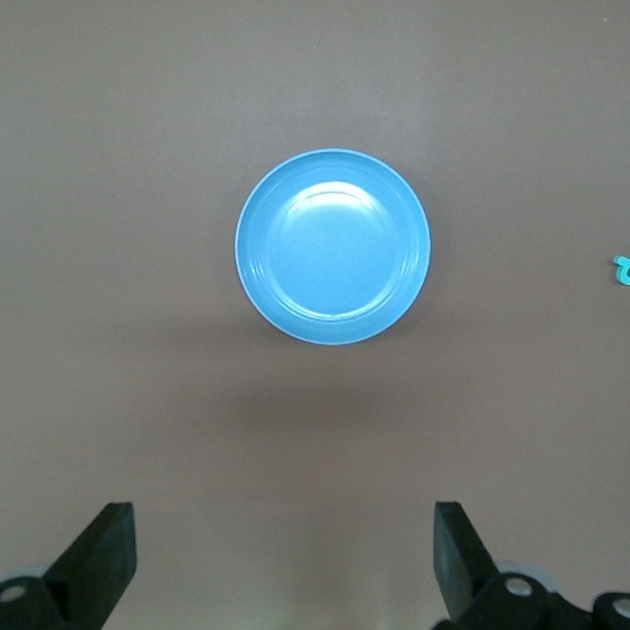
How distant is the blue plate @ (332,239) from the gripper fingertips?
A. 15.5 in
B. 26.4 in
A
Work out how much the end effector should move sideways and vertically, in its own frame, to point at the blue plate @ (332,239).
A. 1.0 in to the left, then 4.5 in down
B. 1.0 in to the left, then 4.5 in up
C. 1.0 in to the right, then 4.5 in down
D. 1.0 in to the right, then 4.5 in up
D
